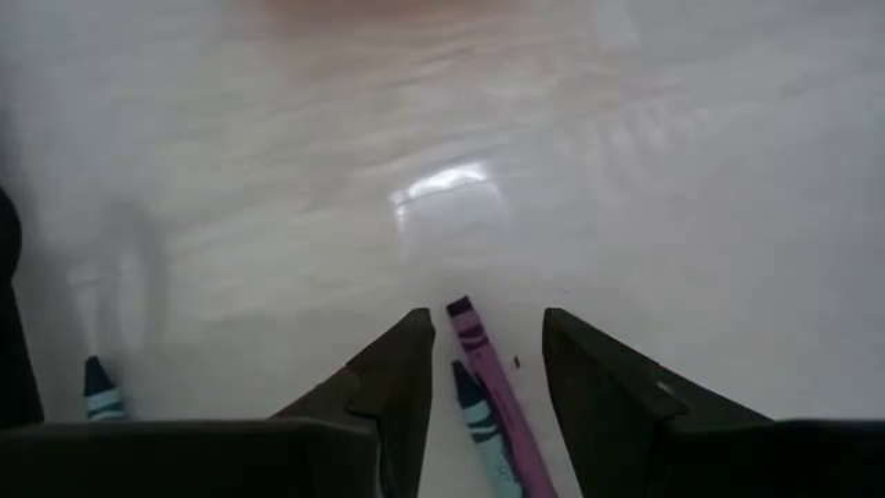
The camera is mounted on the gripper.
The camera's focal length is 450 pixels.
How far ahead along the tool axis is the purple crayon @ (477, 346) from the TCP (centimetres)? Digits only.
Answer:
2
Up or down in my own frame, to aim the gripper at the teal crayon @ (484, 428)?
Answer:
down
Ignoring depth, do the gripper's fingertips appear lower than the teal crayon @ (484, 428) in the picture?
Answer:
no
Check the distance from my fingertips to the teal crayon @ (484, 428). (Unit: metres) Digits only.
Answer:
0.04
